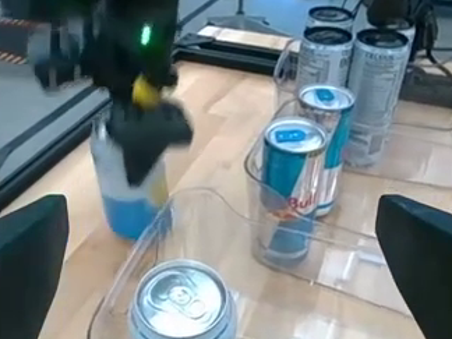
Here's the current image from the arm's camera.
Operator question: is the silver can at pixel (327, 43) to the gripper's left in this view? No.
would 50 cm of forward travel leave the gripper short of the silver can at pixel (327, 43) No.
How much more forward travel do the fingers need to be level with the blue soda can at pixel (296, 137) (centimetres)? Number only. 25.9
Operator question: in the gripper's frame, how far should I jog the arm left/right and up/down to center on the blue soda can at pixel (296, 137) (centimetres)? right by 8.3, down by 7.1
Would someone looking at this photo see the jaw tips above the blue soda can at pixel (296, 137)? No.
